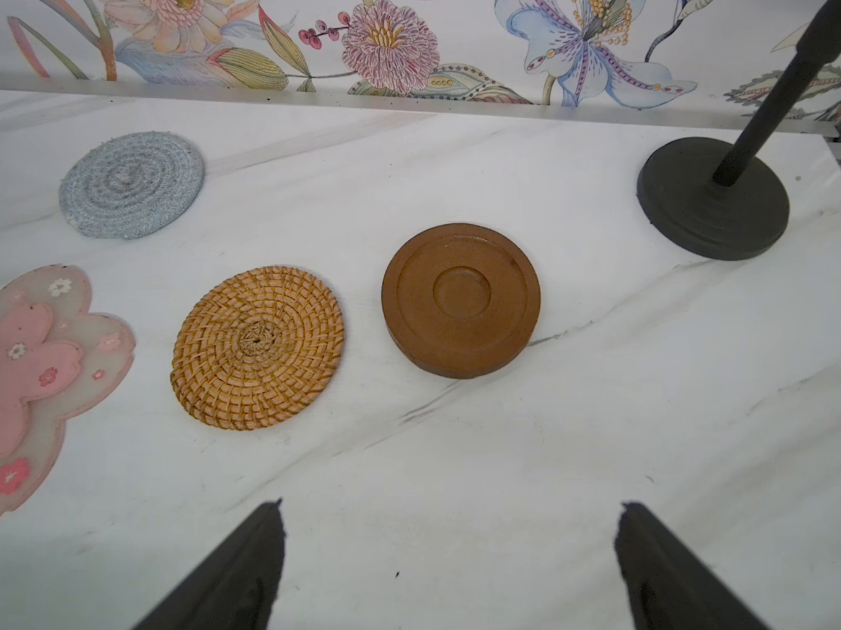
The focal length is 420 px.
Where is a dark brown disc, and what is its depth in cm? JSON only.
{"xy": [461, 295], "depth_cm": 29.1}
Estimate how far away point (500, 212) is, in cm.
33.5
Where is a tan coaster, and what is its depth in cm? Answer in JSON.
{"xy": [259, 345], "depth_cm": 27.0}
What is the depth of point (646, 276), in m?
0.308
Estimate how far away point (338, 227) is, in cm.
32.5
